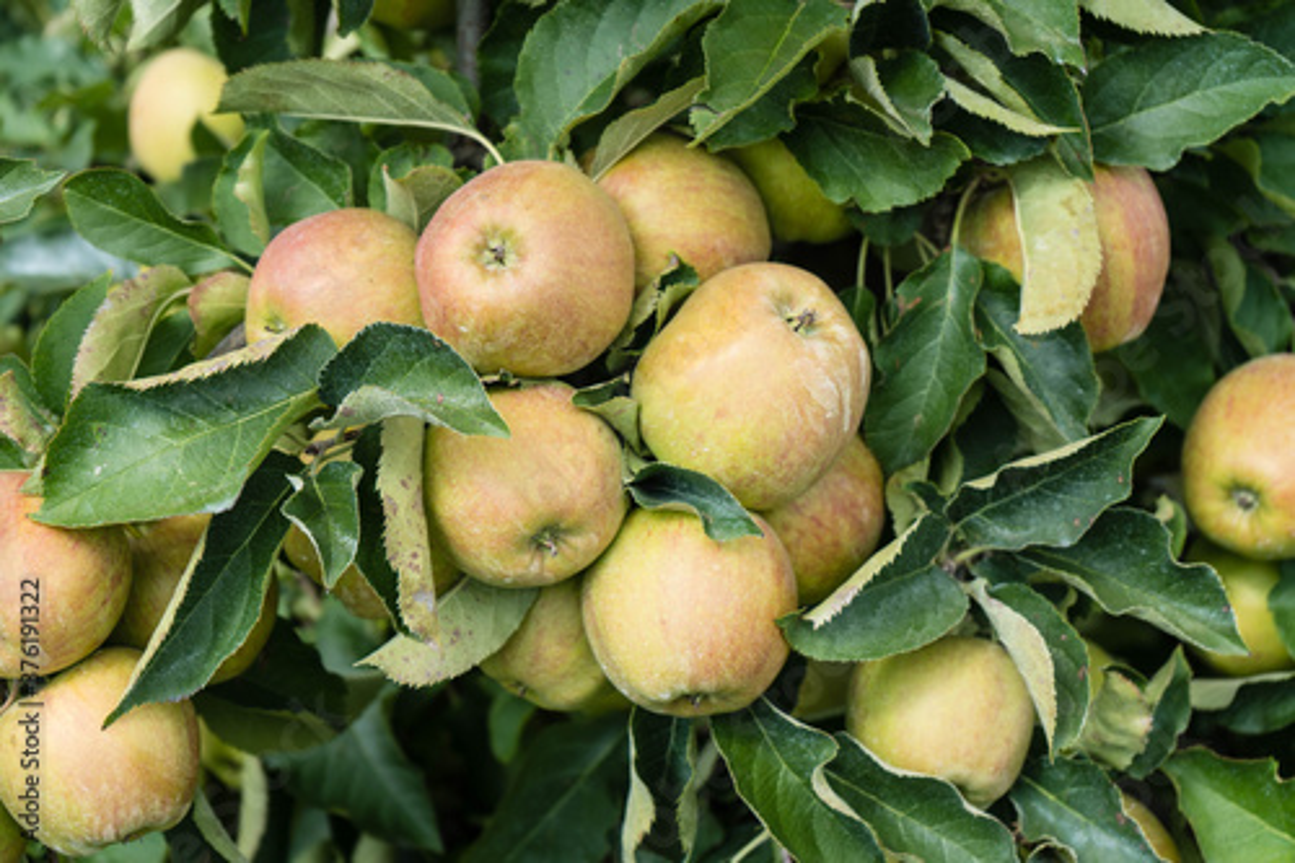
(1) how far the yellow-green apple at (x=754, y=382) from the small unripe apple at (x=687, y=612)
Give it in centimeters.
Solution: About 7.5 cm, straight-line.
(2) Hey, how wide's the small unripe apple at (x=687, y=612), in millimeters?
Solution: I'd estimate 67 mm.
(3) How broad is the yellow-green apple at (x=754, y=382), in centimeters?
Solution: 7.1 cm or so.
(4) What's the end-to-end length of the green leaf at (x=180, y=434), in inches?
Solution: I make the green leaf at (x=180, y=434) about 4.0 in.
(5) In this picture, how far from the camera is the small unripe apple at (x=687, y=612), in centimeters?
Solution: It's roughly 55.8 cm from the lens.
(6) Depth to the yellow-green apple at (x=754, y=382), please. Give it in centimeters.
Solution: Its depth is about 56.0 cm.
